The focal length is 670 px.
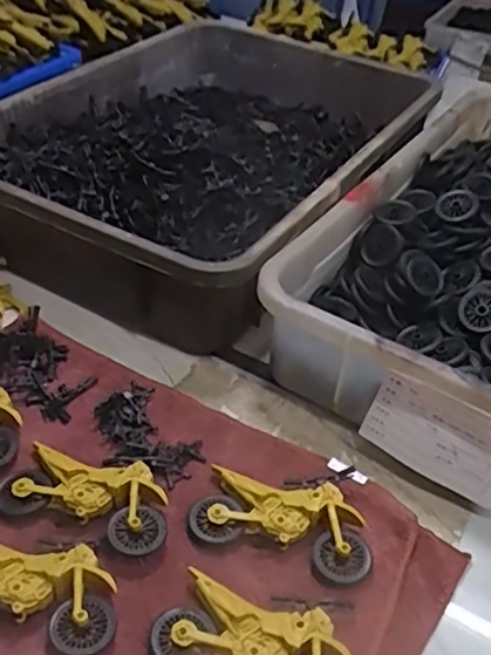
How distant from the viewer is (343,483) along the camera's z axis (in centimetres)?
46.4

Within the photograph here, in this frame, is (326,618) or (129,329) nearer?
(326,618)

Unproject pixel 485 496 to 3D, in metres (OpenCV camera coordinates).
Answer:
(0.165, 0.116, 0.459)

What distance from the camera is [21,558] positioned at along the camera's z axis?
0.389m

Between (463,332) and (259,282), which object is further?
(463,332)

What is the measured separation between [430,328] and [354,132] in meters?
0.388

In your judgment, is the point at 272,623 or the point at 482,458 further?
the point at 482,458

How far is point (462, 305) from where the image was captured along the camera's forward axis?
55.8cm

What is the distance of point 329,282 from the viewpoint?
23.43 inches

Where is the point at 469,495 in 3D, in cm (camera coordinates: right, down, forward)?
(15.6, 11.7, 46.6)

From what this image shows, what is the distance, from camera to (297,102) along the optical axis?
0.917m

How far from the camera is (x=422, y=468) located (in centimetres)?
48.1

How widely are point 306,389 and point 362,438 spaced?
5.8cm

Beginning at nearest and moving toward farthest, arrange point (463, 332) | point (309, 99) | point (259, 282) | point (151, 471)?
point (151, 471)
point (259, 282)
point (463, 332)
point (309, 99)

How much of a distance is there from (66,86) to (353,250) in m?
0.382

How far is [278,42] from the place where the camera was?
0.888 metres

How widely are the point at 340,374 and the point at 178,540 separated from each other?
16.6 centimetres

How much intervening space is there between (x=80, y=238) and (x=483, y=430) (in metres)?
0.344

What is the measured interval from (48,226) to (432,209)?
1.146 feet

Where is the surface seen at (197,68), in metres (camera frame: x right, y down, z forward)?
(-0.065, -0.346, 0.928)

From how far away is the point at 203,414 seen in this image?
518mm

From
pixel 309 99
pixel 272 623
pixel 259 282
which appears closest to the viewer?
pixel 272 623

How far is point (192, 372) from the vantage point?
56.0 centimetres
